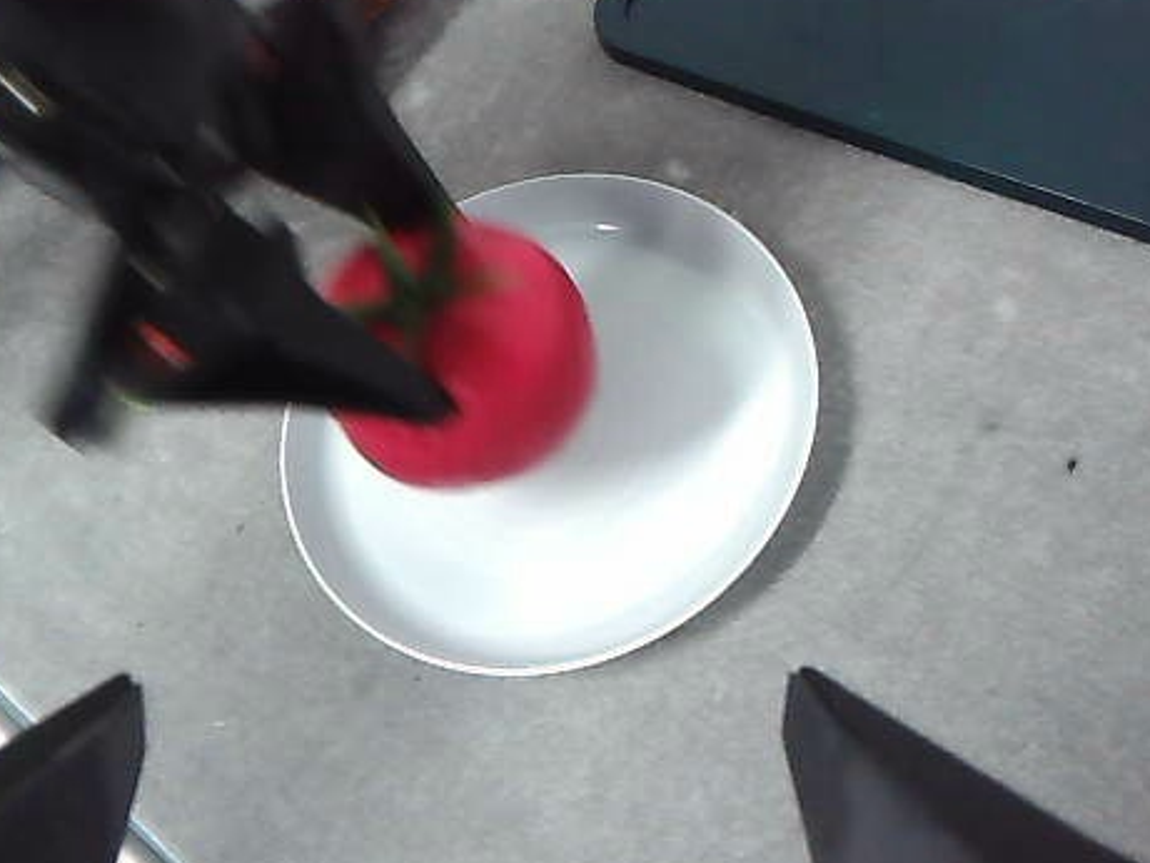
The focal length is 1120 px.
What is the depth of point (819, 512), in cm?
34.9
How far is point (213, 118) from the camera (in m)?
0.243
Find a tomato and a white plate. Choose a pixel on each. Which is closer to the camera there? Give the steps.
Tomato: at (507, 342), depth ≈ 30.2 cm
White plate: at (552, 567), depth ≈ 36.6 cm
Depths: 30.2 < 36.6
Closer: tomato
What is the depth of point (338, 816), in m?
0.360
